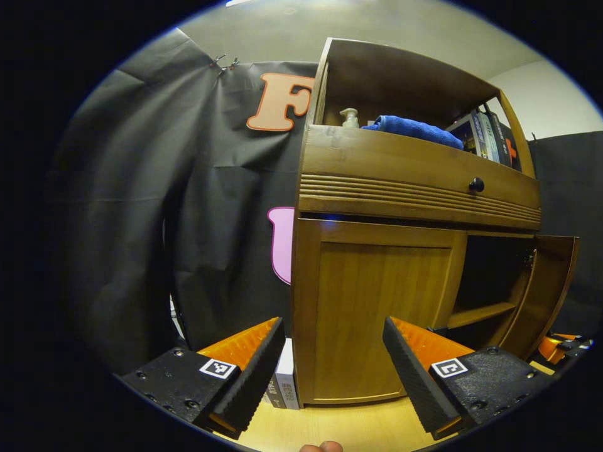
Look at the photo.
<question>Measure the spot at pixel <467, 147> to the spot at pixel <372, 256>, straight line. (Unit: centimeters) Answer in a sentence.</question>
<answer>Measured point to point, the spot at pixel <467, 147> and the spot at pixel <372, 256> are 51.4cm apart.</answer>
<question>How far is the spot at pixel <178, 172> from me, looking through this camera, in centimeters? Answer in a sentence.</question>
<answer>The range from the camera to the spot at pixel <178, 172> is 49.2cm.</answer>
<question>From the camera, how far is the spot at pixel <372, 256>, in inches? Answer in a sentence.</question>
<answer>Measured from the camera, the spot at pixel <372, 256> is 10.3in away.</answer>
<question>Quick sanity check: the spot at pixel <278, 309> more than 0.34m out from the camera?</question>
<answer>yes</answer>
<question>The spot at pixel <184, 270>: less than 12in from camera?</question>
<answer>no</answer>
